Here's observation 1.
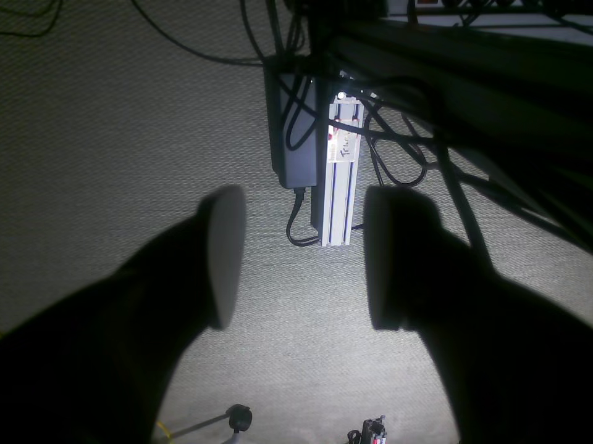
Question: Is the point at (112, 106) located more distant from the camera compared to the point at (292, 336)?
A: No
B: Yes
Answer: A

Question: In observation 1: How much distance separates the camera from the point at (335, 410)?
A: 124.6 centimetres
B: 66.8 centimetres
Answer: A

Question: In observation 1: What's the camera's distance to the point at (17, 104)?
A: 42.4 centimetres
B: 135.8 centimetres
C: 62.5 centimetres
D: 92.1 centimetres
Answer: C

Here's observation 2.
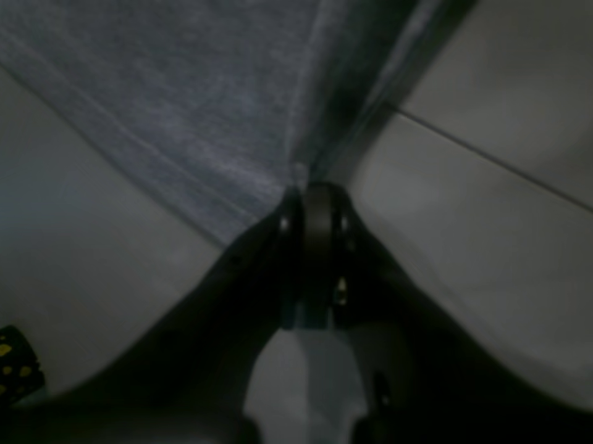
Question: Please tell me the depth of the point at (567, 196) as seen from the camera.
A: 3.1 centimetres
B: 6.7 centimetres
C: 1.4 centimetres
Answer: B

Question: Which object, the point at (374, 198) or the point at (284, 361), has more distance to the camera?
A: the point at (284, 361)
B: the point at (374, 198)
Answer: A

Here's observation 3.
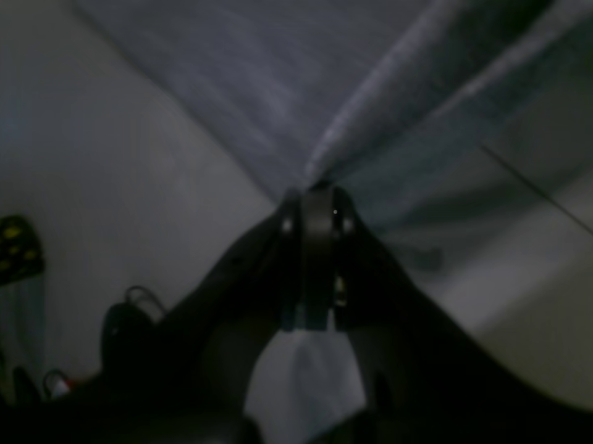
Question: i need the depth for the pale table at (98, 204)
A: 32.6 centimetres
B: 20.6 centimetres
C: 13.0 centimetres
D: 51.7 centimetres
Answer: A

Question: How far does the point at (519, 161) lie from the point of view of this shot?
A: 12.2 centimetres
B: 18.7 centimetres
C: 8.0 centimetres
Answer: A

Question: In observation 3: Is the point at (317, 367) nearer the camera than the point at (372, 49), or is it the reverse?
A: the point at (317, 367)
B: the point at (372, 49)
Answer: B

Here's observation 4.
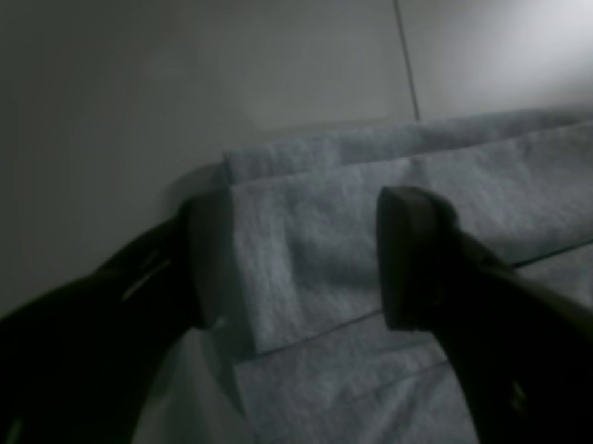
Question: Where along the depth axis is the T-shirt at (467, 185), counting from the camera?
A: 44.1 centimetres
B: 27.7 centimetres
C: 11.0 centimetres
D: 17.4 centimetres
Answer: D

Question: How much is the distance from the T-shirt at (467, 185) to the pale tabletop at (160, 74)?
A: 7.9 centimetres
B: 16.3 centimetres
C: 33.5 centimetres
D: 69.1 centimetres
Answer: B

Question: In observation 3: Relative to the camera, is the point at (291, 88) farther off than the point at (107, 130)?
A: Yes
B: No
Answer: B

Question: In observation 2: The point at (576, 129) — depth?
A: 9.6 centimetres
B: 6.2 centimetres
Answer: B

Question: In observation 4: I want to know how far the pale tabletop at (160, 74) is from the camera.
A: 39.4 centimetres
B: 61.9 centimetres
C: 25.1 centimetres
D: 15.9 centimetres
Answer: D

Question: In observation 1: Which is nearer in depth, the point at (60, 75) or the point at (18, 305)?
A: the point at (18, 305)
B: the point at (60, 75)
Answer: B

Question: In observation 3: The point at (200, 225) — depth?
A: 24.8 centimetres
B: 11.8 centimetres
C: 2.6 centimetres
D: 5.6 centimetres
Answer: A

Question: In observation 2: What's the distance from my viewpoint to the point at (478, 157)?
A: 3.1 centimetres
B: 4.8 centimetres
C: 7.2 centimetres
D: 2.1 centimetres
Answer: C

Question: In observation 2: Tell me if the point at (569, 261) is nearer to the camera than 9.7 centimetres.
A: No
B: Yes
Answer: B

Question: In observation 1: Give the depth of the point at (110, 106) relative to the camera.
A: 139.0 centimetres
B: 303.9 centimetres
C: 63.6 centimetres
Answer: C

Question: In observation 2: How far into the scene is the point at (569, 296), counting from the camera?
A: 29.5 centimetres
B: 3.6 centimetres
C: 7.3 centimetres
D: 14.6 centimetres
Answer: C

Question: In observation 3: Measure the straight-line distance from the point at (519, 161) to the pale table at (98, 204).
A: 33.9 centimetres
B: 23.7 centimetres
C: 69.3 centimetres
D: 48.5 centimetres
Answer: A

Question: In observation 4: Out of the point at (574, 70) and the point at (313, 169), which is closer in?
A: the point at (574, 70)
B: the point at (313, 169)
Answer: B

